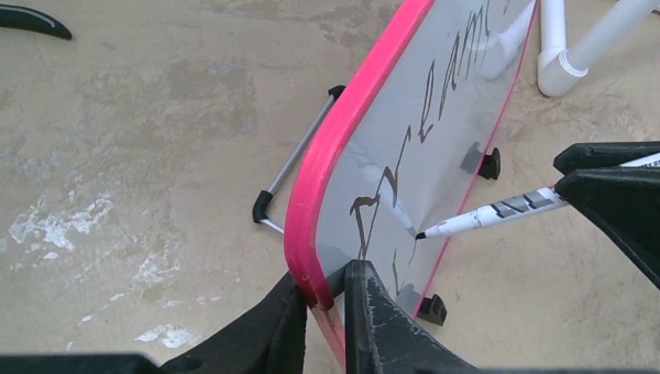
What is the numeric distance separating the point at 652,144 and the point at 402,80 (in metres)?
0.119

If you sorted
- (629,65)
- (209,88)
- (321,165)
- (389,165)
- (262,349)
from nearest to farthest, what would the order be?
1. (262,349)
2. (321,165)
3. (389,165)
4. (209,88)
5. (629,65)

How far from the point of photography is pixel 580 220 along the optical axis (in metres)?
0.438

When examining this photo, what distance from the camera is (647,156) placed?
178 millimetres

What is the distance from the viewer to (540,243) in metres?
0.420

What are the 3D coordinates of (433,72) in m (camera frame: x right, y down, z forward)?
(0.036, -0.040, 0.162)

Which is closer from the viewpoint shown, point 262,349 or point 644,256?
point 262,349

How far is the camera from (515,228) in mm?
421

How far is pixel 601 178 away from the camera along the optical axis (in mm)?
173

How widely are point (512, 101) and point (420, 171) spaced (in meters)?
0.330

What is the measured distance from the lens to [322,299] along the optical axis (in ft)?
0.427

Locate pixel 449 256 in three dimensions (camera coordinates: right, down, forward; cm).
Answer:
(10.2, 6.0, 39.8)

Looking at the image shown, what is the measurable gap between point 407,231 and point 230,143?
0.230 m

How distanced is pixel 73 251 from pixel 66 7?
0.222 metres

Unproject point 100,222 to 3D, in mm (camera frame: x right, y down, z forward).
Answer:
(-169, 26, 359)

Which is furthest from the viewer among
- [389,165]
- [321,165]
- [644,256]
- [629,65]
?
[629,65]

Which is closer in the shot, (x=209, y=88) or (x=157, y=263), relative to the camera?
(x=157, y=263)

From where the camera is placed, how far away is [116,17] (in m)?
0.431

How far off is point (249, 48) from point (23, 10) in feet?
0.599

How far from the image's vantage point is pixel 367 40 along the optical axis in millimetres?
475

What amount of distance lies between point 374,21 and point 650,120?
1.086 ft

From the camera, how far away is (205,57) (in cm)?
43.1
